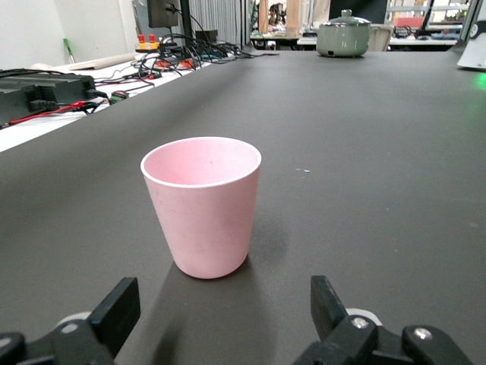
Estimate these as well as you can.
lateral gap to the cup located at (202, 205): 0.5 inches to the left
